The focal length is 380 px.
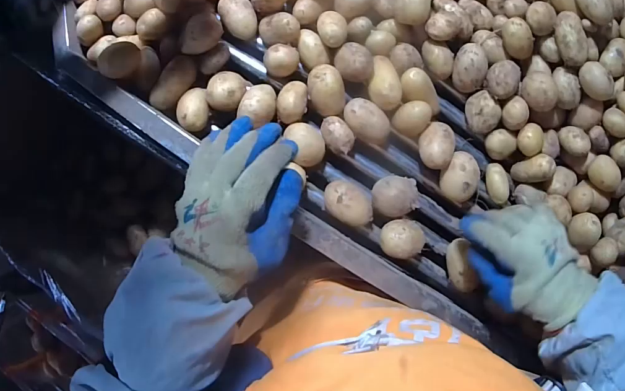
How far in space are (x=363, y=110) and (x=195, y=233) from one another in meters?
0.228

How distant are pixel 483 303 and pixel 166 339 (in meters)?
0.377

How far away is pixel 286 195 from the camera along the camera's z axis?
1.056ft

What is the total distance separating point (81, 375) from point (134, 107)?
0.981 ft

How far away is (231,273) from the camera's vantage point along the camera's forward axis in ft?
1.000

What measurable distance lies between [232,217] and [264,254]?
0.140 ft

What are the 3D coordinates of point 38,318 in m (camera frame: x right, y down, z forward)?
(-0.467, 0.229, 0.512)

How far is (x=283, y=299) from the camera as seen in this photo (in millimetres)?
463

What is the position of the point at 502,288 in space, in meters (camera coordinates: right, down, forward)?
(0.192, 0.097, 0.344)

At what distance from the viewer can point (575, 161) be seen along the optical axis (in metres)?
0.433

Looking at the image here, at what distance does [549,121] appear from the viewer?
0.432 metres

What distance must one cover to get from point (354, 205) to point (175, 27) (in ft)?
0.984

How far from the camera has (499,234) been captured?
13.47 inches

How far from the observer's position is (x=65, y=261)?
49.0cm

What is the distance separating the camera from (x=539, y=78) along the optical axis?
38.9 centimetres

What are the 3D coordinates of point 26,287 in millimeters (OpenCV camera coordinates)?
(-515, 185, 537)

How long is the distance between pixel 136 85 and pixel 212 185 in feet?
0.667

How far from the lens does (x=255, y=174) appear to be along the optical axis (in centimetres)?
30.5
